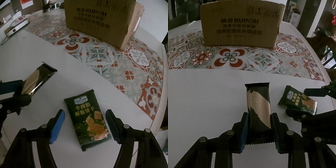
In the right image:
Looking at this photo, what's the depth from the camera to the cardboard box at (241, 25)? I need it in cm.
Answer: Estimated at 22.1 cm.
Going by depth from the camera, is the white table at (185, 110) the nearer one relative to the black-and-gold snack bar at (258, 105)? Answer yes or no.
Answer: No.
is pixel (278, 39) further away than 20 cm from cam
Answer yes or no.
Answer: Yes.
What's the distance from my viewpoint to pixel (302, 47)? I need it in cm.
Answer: It's roughly 33.0 cm from the lens.
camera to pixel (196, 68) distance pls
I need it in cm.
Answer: 21.9 cm, roughly.
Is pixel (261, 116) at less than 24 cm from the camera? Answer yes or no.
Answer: Yes.
